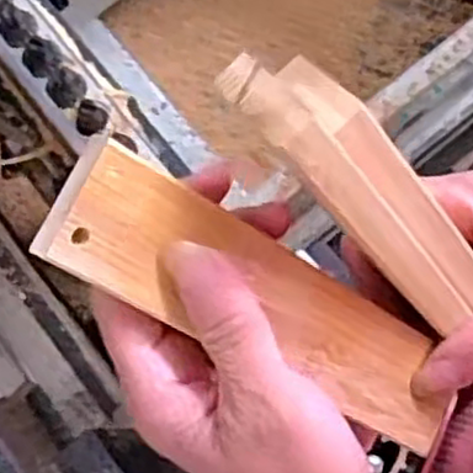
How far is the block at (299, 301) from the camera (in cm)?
30.4
